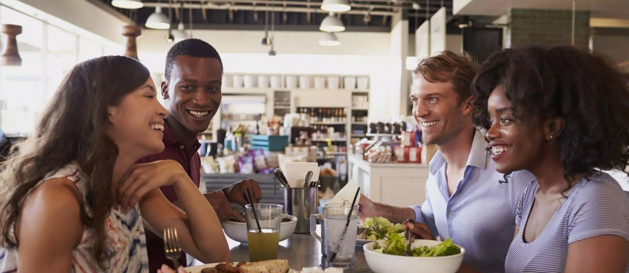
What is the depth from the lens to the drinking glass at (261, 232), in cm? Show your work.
Edges: (263, 203), (263, 260)
Actual size parallel to the image plane ≈ 16.3 cm
Apparent size = 260 − 203 = 57 px
Focal length ≈ 550 px
Depth = focal length × actual size / apparent size = 550 × 16.3 / 57 = 157.3 cm
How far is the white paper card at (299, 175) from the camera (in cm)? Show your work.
Edges: (282, 171), (320, 171)
Actual size parallel to the image plane ≈ 14.3 cm
Apparent size = 320 − 282 = 38 px
Depth = focal length × actual size / apparent size = 550 × 14.3 / 38 = 207.0 cm
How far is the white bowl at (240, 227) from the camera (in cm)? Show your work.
Edges: (223, 231), (297, 221)
Actual size parallel to the image plane ≈ 24.8 cm
Apparent size = √((297 − 223)² + (231 − 221)²) = 75 px
Depth = focal length × actual size / apparent size = 550 × 24.8 / 75 = 181.9 cm
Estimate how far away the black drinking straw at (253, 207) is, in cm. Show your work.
Edges: (246, 187), (260, 232)
Actual size parallel to the image plane ≈ 13.2 cm
Apparent size = √((260 − 246)² + (232 − 187)²) = 47 px
Depth = focal length × actual size / apparent size = 550 × 13.2 / 47 = 154.5 cm
